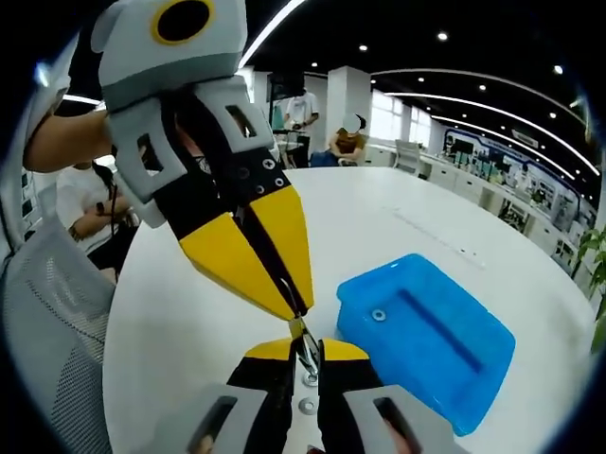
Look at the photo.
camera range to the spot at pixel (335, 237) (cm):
35.3
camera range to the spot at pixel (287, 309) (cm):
7.6
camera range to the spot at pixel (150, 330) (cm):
16.0
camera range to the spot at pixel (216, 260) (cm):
6.6
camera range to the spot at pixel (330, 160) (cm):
204.5
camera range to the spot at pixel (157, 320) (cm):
17.5
